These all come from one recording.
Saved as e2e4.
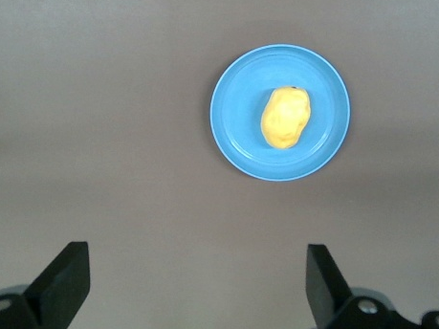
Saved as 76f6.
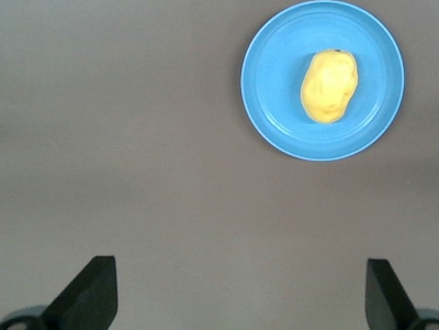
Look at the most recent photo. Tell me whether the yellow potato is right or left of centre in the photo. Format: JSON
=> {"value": "right"}
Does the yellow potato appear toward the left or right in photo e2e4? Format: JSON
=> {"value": "right"}
